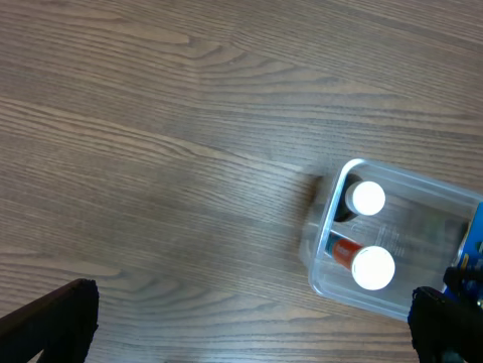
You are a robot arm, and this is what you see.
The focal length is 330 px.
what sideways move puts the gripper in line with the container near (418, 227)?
207 mm to the right
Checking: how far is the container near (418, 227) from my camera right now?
407 mm
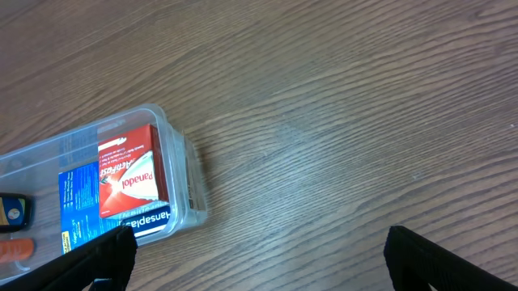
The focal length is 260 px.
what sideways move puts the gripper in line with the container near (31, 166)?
276 mm to the left
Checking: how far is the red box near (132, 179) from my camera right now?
273 mm
